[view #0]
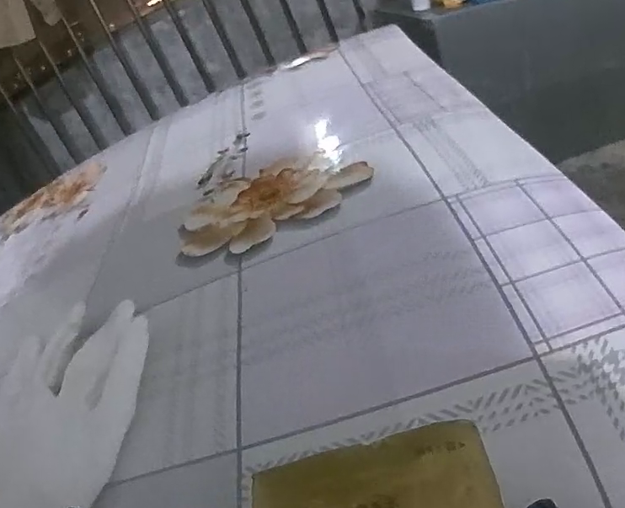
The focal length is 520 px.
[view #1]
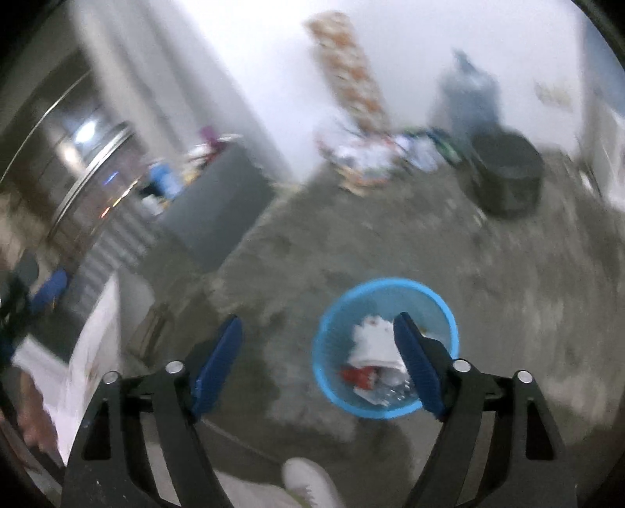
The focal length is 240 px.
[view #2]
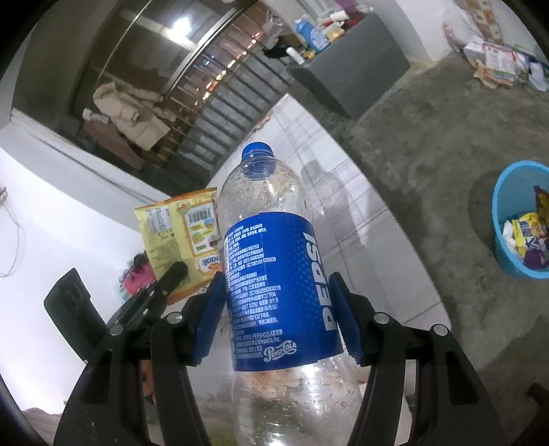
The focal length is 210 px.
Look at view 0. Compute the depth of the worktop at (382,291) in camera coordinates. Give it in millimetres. 188 mm
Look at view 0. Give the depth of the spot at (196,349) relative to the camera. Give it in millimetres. 199 mm
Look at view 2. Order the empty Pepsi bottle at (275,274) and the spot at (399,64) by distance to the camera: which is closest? The empty Pepsi bottle at (275,274)
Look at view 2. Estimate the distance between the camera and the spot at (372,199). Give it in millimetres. 213 mm
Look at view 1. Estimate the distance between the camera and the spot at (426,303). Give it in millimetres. 393 mm
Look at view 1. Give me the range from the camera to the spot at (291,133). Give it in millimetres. 1132 mm
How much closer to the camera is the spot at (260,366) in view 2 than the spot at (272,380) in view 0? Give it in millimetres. 93 mm
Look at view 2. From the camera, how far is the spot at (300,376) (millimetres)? 74 mm
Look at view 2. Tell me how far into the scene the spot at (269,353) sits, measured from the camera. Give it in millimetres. 79 mm
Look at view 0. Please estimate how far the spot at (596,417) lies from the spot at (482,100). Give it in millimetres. 943 mm
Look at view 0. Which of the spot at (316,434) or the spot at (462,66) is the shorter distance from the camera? The spot at (316,434)
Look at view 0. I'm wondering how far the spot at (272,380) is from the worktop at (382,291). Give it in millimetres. 52 mm
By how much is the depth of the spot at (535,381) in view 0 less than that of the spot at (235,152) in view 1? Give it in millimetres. 918 mm
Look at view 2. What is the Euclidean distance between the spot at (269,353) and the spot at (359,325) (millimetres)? 40 mm
